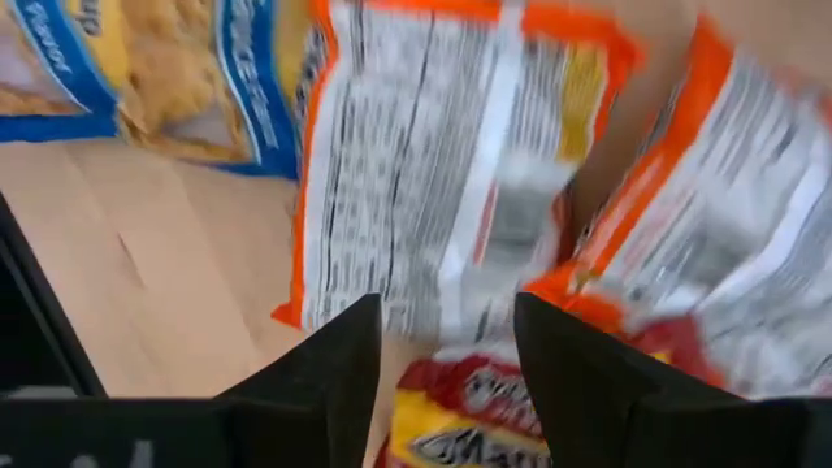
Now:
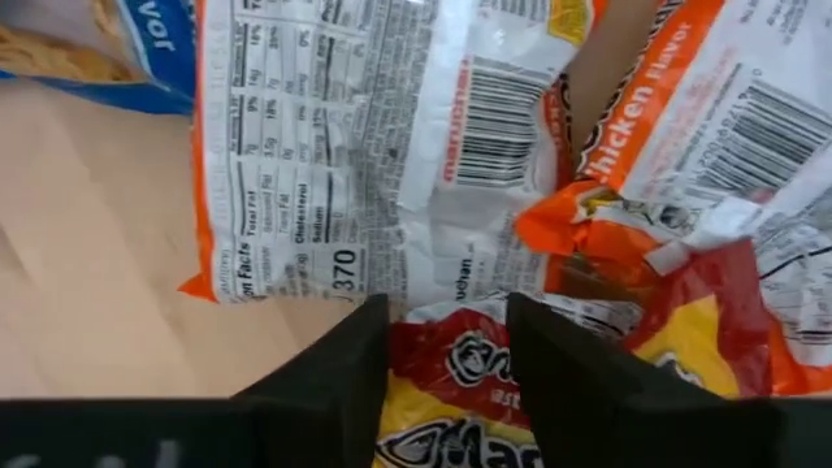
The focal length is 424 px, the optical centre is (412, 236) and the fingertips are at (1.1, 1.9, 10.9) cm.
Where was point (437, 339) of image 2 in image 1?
[457, 373]
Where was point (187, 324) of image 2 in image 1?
[265, 337]
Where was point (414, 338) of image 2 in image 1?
[440, 372]
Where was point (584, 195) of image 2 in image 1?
[575, 275]
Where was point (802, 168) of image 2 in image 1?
[736, 270]
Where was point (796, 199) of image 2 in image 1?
[731, 291]
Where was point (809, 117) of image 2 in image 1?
[740, 237]
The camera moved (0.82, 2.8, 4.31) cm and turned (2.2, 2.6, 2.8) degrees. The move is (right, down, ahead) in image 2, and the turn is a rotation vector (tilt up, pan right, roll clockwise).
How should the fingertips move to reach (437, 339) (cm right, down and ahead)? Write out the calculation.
Same point in image 1: (457, 373)
Lens distortion: small
With the camera's turn undone = (457, 373) rotated by (-2.2, -2.6, -2.8) degrees = (445, 389)
Shift in y = 389 - 339 = 50 px
Pixels from centre = 389 - 236 = 153 px
Depth = (focal length * move down - pixels from centre * move ahead) / shift = (424 * 2.8 - 153 * 4.31) / 50 = (1187.2 - 659.43) / 50 = 527.77 / 50 = 10.6 cm
Right of the camera = (x - centre x) * depth / focal length = (437 - 412) * 10.6 / 424 = 0.6 cm
Down from the camera = (y - centre y) * depth / focal length = (339 - 236) * 10.6 / 424 = 2.6 cm
Offset = (right, down, depth) - fingertips = (0.6, 2.6, 10.6) - (1.1, 1.9, 10.9) = (-0.5, 0.7, -0.3) cm
Is that point where the fingertips would close? yes
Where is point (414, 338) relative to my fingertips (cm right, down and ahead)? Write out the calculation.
Same point in image 1: (440, 372)
Lens distortion: small
With the camera's turn undone = (440, 372) rotated by (-2.2, -2.6, -2.8) degrees = (428, 389)
Shift in y = 389 - 338 = 51 px
Pixels from centre = 389 - 236 = 153 px
Depth = (focal length * move down - pixels from centre * move ahead) / shift = (424 * 2.8 - 153 * 4.31) / 51 = (1187.2 - 659.43) / 51 = 527.77 / 51 = 10.3 cm
Right of the camera = (x - centre x) * depth / focal length = (414 - 412) * 10.3 / 424 = 0.0 cm
Down from the camera = (y - centre y) * depth / focal length = (338 - 236) * 10.3 / 424 = 2.5 cm
Offset = (right, down, depth) - fingertips = (0.0, 2.5, 10.3) - (1.1, 1.9, 10.9) = (-1.1, 0.6, -0.6) cm
Is that point where the fingertips would close? yes
